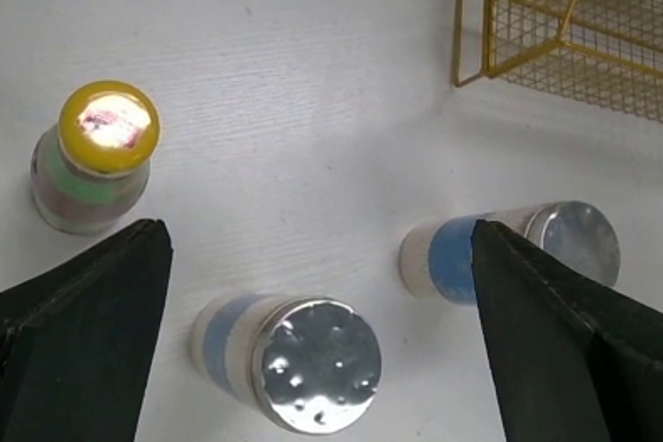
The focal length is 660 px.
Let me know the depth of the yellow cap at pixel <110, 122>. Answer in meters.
~0.224 m
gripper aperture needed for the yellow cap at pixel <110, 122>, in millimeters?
~32 mm
